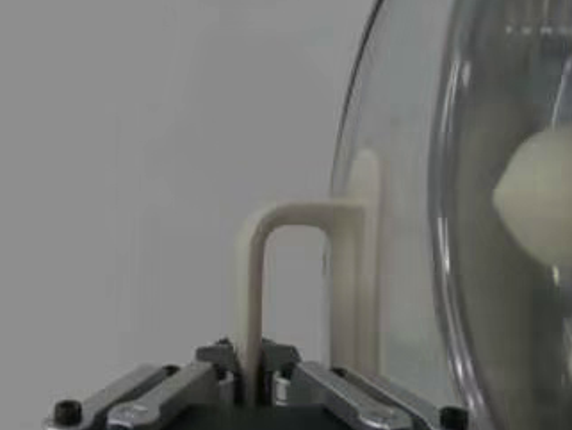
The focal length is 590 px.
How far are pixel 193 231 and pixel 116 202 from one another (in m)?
0.073

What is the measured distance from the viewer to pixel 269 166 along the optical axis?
20.73 inches

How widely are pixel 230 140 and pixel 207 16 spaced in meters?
0.117

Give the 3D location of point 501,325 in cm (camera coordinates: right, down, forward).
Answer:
(11.7, 6.0, 33.6)

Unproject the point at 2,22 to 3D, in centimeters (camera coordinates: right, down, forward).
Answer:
(-26.3, -17.8, 51.3)

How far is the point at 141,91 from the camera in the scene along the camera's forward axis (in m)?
0.521

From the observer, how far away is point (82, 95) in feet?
1.690

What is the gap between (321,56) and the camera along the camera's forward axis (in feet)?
1.766

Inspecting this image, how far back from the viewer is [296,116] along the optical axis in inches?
20.95

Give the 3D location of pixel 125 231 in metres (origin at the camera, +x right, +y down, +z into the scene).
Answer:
(-0.144, 0.014, 0.511)

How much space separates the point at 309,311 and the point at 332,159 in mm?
135

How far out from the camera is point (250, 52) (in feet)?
1.749

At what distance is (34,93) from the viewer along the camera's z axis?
1.677 feet

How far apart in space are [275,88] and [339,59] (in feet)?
0.210

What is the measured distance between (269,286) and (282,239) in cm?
4.2

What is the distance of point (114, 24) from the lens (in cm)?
52.3

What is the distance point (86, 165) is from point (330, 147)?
0.220m

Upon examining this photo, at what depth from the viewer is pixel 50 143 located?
509 mm
